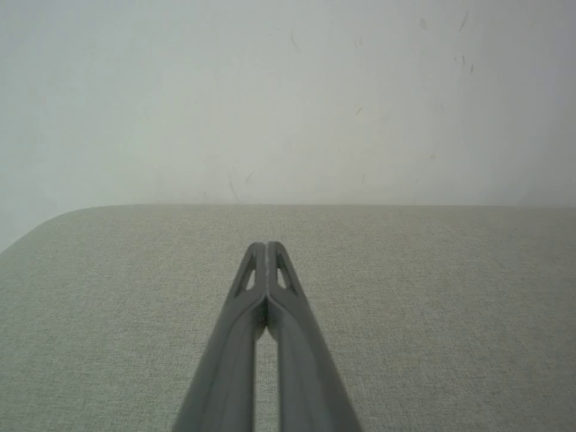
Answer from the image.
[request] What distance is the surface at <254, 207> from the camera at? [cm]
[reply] approx. 46.1 centimeters
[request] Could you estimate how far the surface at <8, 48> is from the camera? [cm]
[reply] approx. 45.8 centimeters
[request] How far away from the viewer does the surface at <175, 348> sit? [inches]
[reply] approx. 8.9 inches
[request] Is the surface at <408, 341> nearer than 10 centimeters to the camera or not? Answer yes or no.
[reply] no
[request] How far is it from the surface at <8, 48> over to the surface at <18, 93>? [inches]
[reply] approx. 2.9 inches
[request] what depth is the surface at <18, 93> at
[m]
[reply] approx. 0.495 meters
